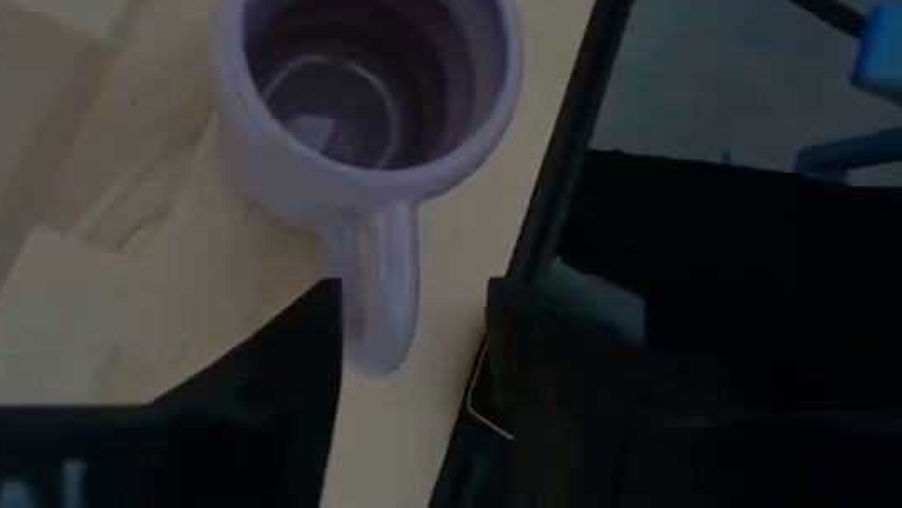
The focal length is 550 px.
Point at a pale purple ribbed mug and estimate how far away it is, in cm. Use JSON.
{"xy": [371, 32], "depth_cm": 19.2}
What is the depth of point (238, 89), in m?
0.138
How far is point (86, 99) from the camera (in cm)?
22.2
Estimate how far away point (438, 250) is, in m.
0.255
